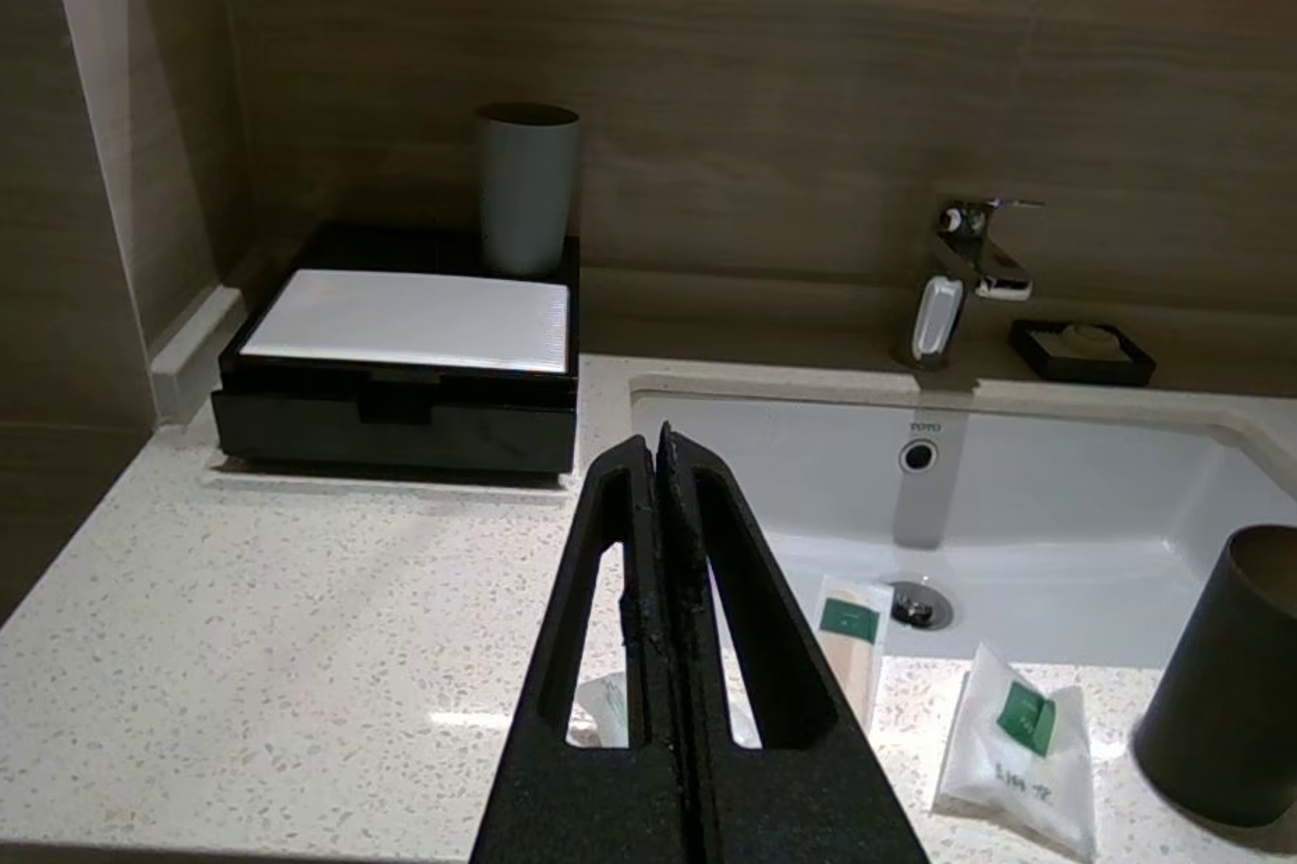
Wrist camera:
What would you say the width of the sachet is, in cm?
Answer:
6.3 cm
